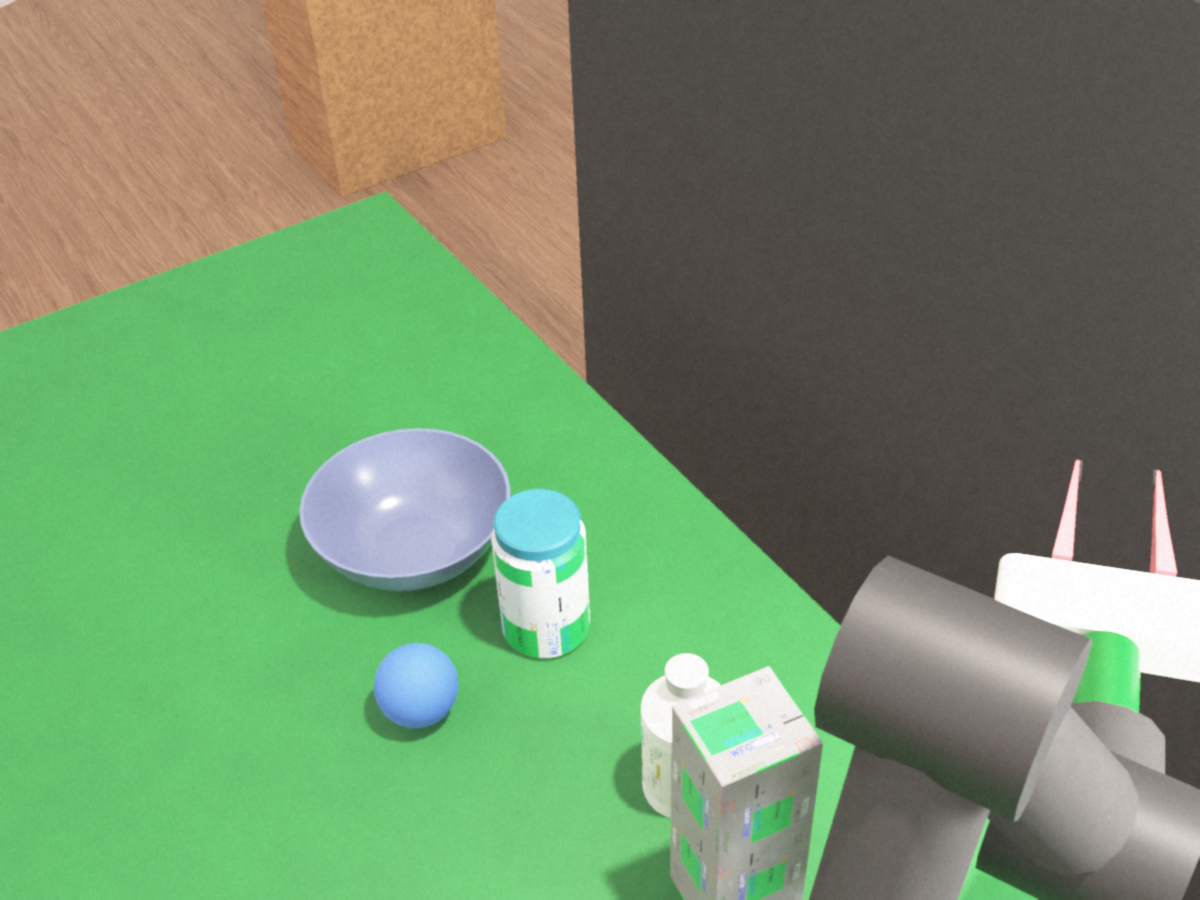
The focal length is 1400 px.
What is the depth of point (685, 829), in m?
0.95
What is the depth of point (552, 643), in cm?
115.9
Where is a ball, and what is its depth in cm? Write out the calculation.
Pixel: (416, 685)
Opposite edges: (374, 686), (457, 686)
Size in pixels = 457 - 374 = 83 px
Physical size ≈ 6.5 cm
Distance from the camera = focal length * physical size / size in pixels = 1400 * 6.5 / 83 = 109.6 cm
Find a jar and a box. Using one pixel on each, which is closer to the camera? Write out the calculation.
Jar: at (541, 573), depth ≈ 109.9 cm
Box: at (742, 792), depth ≈ 85.5 cm
Comparison: 85.5 < 109.9
Closer: box
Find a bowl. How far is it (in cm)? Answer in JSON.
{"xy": [404, 508], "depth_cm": 130.5}
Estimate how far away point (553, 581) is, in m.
1.11
